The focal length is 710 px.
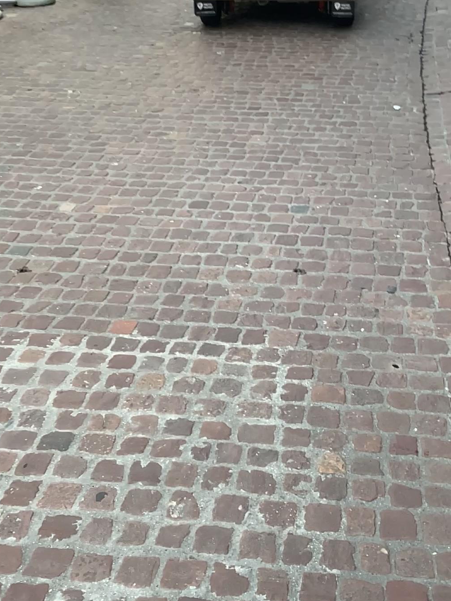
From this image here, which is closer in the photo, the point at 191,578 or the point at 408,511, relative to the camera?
the point at 191,578

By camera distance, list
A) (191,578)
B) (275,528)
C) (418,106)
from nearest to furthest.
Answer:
(191,578), (275,528), (418,106)

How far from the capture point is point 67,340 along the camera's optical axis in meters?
2.63

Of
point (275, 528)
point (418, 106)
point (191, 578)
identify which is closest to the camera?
point (191, 578)

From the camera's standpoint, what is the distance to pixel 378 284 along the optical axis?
9.41 feet

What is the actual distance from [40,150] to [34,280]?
1620 millimetres

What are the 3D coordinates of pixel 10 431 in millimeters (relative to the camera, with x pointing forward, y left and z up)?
(2218, 663, -404)

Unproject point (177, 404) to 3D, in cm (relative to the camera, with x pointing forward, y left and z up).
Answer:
(228, 15, -33)

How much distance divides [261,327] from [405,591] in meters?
1.21

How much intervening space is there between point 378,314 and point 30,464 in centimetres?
136

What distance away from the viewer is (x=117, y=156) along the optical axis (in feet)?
13.9

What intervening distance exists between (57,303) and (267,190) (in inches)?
54.1

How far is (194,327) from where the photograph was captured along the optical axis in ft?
8.76

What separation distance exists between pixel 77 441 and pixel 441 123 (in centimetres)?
336

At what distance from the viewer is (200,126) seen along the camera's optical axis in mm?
4638

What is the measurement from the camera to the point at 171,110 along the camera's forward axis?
497 centimetres

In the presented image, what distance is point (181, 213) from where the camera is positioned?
3534 millimetres

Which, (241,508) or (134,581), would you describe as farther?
(241,508)

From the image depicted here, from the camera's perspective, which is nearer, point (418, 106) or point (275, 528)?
point (275, 528)

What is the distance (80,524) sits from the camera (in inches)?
73.4

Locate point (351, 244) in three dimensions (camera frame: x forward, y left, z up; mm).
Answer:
(3184, -567, 254)

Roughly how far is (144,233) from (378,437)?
1684 millimetres

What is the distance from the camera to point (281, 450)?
2.06 metres
